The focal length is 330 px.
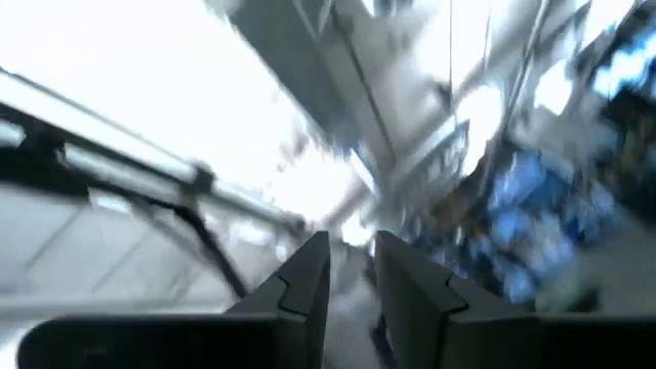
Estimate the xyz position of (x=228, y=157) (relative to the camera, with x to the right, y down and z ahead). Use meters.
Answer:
(-0.803, -0.240, 2.731)

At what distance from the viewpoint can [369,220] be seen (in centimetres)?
480.5

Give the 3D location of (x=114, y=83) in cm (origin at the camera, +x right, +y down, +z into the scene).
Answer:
(-114.1, -55.6, 177.8)

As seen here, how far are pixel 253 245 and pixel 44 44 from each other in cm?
298.6

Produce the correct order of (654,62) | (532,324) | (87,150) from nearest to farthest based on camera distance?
(532,324)
(87,150)
(654,62)

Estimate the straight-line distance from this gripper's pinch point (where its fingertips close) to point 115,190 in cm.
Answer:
81.1

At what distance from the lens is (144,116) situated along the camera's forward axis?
2.013 metres

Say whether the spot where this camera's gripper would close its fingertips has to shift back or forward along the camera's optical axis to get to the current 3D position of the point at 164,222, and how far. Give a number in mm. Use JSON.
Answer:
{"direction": "forward", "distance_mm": 798}

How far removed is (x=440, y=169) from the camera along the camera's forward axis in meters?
4.873

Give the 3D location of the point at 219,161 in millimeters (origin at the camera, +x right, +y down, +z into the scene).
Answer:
(-858, -203, 2694)

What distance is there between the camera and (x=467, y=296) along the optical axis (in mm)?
65

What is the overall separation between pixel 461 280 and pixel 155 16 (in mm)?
2076

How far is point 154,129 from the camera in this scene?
2.116 meters

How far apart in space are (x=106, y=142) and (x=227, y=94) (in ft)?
3.890

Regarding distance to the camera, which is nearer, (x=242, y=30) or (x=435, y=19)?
(x=242, y=30)

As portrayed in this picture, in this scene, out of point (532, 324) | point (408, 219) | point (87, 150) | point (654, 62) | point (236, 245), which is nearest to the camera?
point (532, 324)

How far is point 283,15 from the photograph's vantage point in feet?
6.932

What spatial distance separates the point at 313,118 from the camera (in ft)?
9.739

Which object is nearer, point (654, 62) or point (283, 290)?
point (283, 290)

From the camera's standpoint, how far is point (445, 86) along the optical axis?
13.028ft

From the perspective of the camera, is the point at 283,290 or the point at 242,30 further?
the point at 242,30

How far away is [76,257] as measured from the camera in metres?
2.655

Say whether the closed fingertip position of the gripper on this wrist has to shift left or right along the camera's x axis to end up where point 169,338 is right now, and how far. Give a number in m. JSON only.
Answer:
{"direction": "left", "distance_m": 0.027}

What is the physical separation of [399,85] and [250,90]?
1.687 meters

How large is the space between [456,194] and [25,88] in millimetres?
4566

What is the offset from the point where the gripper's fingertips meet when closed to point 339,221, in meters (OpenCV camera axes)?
(0.179, 0.466, 4.461)

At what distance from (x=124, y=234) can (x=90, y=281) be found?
53.1cm
